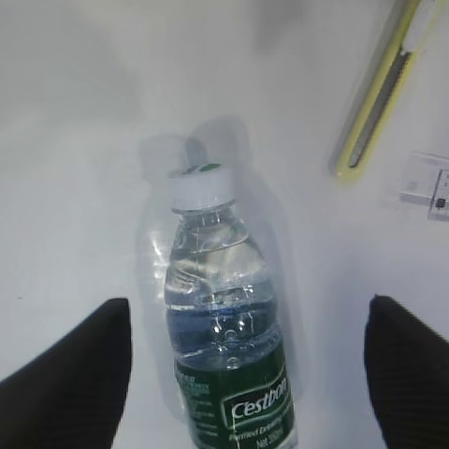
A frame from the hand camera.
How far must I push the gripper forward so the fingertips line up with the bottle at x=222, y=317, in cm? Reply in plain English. The gripper's remaining advance to be level with the bottle at x=222, y=317 is 9.2cm.
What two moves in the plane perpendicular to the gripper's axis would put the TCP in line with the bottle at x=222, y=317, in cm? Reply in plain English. The sideways and vertical offset from the gripper's axis to the bottle at x=222, y=317 is 1.2cm left and 5.4cm down.
